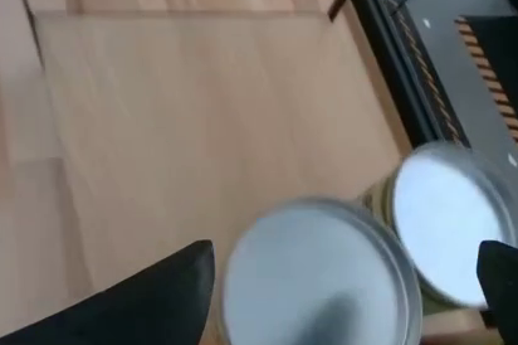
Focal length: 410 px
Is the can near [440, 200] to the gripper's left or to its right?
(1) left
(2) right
2
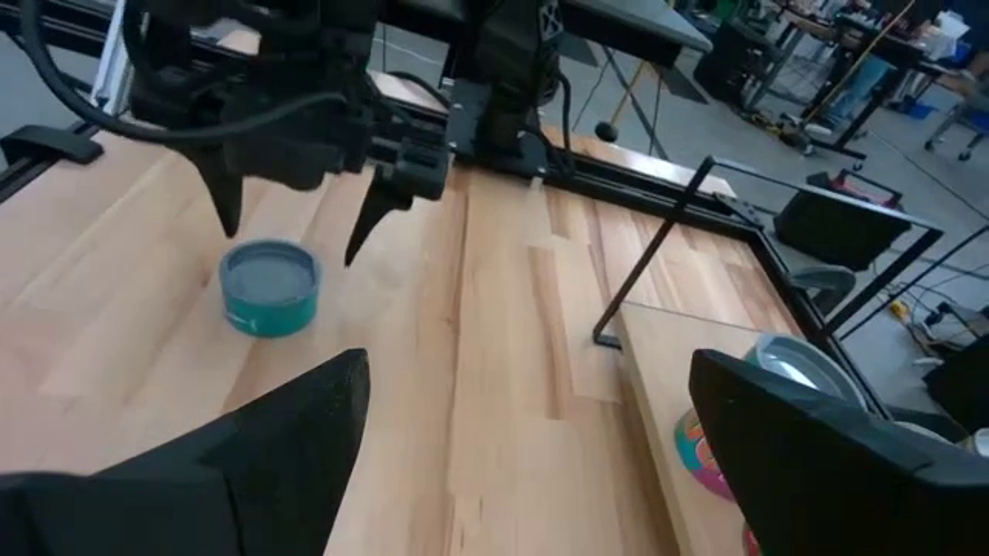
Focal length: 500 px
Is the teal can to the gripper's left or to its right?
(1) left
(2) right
1
